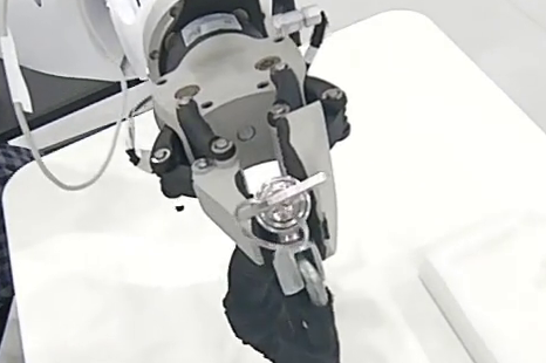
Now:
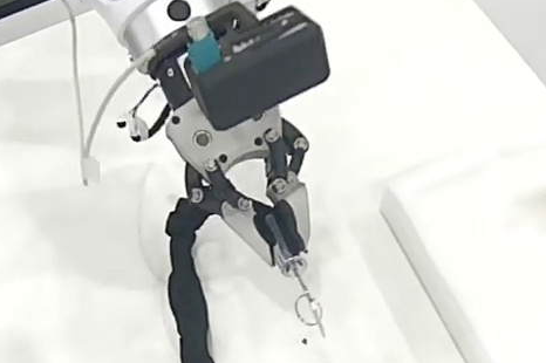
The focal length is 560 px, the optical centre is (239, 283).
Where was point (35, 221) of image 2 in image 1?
[105, 297]
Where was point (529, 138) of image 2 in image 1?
out of view
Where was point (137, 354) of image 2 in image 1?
out of view
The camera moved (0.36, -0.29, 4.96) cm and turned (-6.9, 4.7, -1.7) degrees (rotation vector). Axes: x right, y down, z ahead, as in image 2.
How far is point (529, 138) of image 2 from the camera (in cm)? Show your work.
Match in image 1: out of view, so can't triangulate
Estimated depth: about 46.3 cm
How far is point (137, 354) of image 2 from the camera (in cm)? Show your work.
Match in image 1: out of view, so can't triangulate
Estimated depth: about 47.3 cm
